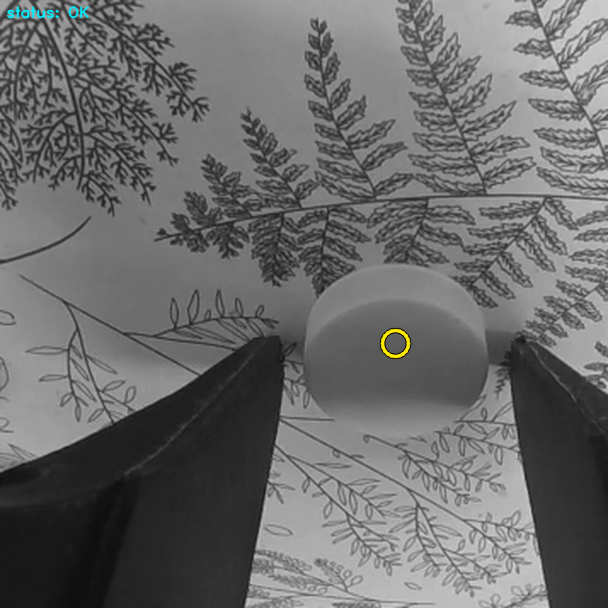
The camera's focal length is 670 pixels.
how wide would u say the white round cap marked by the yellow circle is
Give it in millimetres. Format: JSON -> {"value_mm": 37}
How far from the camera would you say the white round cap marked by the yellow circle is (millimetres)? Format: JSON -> {"value_mm": 134}
